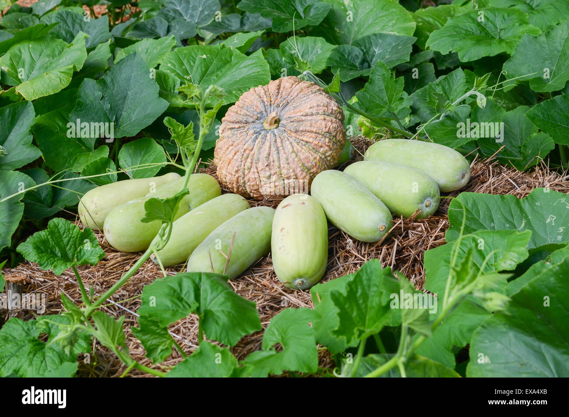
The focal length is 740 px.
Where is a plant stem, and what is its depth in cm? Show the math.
Pixel: (119, 283)
Edge pixels: (86, 315), (151, 251)
Apparent span = sqrt((151 - 86)**2 + (315 - 251)**2) = 91 px
Actual span ~ 16.7 cm
Distance = focal length * actual span / apparent span = 740 * 16.7 / 91 = 135.8 cm
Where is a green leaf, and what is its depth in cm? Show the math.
Pixel: (202, 302)
Edge pixels: (142, 290), (260, 321)
Apparent span = sqrt((260 - 142)**2 + (321 - 290)**2) = 122 px
Actual span ~ 20.4 cm
Distance = focal length * actual span / apparent span = 740 * 20.4 / 122 = 123.7 cm
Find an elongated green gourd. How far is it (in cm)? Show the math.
Pixel: (134, 211)
Edge pixels: (106, 239), (214, 178)
Apparent span = sqrt((214 - 106)**2 + (239 - 178)**2) = 124 px
Actual span ~ 25.9 cm
Distance = focal length * actual span / apparent span = 740 * 25.9 / 124 = 154.6 cm
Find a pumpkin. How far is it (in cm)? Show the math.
Pixel: (279, 139)
Edge pixels: (218, 177), (337, 102)
Apparent span = sqrt((337 - 218)**2 + (177 - 102)**2) = 141 px
Actual span ~ 31.4 cm
Distance = focal length * actual span / apparent span = 740 * 31.4 / 141 = 164.8 cm
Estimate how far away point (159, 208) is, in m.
1.314
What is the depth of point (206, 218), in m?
1.549
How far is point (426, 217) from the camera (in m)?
1.551
